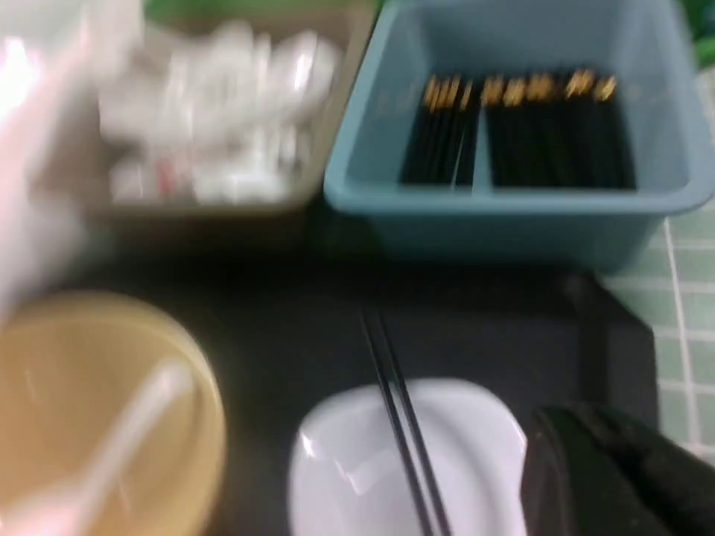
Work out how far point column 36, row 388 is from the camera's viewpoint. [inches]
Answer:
Approx. 15 inches
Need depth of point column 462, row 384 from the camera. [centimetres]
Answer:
Approx. 40 centimetres
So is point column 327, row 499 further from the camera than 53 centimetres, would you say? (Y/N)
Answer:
N
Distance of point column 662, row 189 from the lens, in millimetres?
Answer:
Approx. 431 millimetres
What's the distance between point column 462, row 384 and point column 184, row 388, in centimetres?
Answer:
Approx. 16 centimetres
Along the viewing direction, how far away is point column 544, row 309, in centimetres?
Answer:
Approx. 43 centimetres
